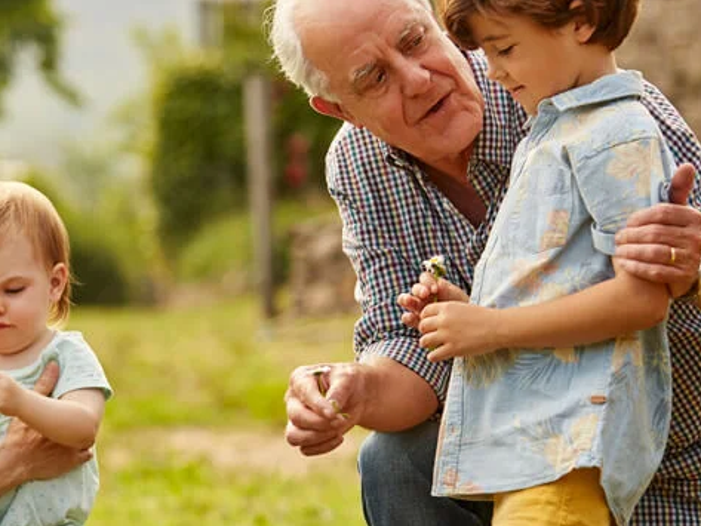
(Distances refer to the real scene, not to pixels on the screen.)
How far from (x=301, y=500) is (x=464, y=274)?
3.18 meters

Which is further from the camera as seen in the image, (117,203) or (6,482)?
(117,203)

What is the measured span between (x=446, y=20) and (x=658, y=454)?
751mm

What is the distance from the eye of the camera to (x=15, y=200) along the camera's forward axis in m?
2.72

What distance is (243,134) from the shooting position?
17.6m

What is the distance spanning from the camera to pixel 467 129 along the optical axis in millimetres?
2695

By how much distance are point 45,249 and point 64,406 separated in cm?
31

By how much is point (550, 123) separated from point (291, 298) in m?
10.4

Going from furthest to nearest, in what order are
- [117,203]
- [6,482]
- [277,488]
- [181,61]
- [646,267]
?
[117,203], [181,61], [277,488], [6,482], [646,267]

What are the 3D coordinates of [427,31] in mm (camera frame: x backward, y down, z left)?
(-2698, -410, -136)

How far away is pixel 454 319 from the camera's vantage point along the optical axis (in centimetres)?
230

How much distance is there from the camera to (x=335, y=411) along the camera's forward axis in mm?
2531

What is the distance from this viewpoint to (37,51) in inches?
872

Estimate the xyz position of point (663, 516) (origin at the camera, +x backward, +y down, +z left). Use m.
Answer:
(-2.63, 0.43, -0.53)

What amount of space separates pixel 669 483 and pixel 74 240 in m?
16.2

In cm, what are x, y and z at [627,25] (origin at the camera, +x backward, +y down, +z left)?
(-240, -37, -43)

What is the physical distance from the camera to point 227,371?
9.29 m

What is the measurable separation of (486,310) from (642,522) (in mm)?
590

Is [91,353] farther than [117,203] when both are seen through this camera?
No

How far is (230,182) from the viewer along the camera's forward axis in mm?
18112

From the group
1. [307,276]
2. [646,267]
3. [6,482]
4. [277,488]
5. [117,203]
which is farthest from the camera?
[117,203]

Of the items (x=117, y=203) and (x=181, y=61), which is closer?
(x=181, y=61)

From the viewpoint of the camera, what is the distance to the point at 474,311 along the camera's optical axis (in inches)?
90.6
